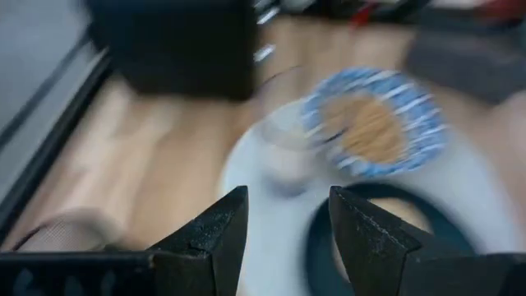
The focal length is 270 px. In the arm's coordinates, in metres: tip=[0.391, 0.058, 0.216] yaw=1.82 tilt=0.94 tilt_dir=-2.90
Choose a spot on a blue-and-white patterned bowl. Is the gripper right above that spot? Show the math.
Blue-and-white patterned bowl: pixel (391, 87)
Spot straight below the gripper: (273, 279)
Error right in the image ≈ 0.183 m
Error up in the image ≈ 0.258 m
Image right, in the arm's axes = (cos(yaw), sin(yaw)) = (cos(1.82), sin(1.82)) = (-0.247, 0.969)
Image up, in the arm's axes = (-sin(yaw), cos(yaw)) = (-0.969, -0.247)
Move = error right * image right + error up * image up = 0.183 * (-0.247, 0.969) + 0.258 * (-0.969, -0.247) = (-0.295, 0.114) m
Goal = tip + move = (0.391, 0.058) + (-0.295, 0.114) = (0.096, 0.172) m
Length of the move = sqrt((-0.295)^2 + 0.114^2) = 0.316 m
Lined up (within 0.02 m)? 0.316 >= 0.02, so no
